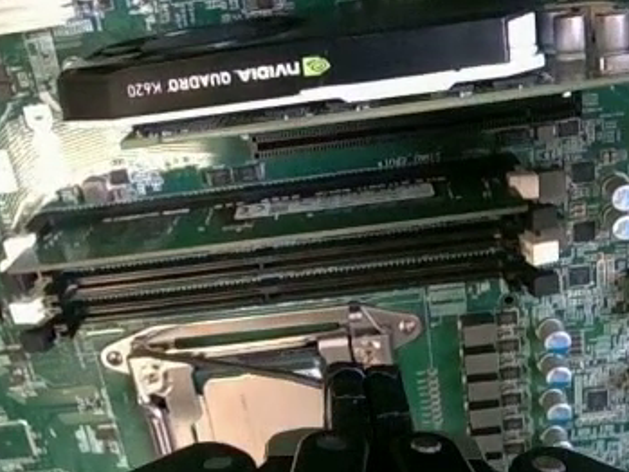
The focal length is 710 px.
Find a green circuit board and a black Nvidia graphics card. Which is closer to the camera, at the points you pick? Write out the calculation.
Green circuit board: pixel (53, 426), depth ~ 24.2 cm
Black Nvidia graphics card: pixel (377, 49), depth ~ 12.5 cm
Depths: 12.5 < 24.2
Closer: black Nvidia graphics card
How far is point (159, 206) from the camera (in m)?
0.207
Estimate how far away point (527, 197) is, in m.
0.187
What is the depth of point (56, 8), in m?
0.183
